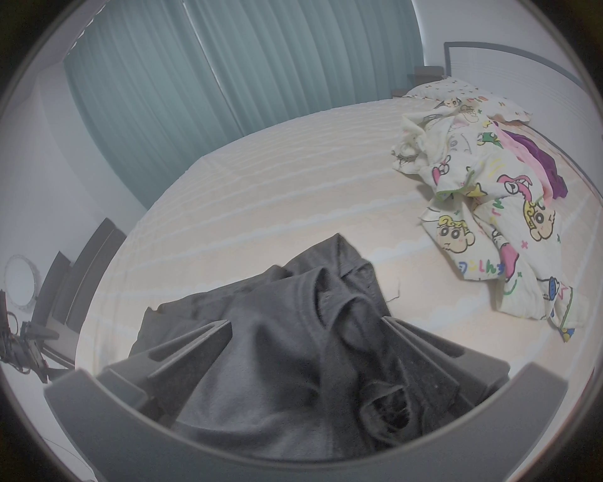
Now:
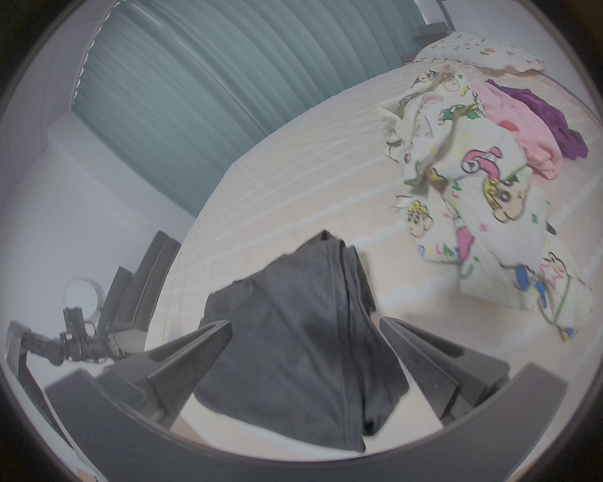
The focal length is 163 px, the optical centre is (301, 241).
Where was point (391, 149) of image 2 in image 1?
[402, 163]
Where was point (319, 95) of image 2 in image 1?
[306, 108]
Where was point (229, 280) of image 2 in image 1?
[184, 289]
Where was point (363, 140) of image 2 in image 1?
[363, 151]
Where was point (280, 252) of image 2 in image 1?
[267, 259]
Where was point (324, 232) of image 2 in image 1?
[338, 238]
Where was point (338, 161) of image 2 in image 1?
[337, 166]
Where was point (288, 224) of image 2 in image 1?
[275, 225]
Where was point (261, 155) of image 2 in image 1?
[238, 151]
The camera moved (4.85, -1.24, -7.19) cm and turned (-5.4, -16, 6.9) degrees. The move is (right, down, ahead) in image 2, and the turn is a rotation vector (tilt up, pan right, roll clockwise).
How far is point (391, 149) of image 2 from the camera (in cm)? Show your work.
Same point in image 1: (402, 163)
Lens distortion: too large to triangulate
Estimated depth ≈ 23.5 cm
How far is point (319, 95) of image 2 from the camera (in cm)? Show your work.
Same point in image 1: (306, 108)
Lens distortion: too large to triangulate
Estimated depth ≈ 102.2 cm
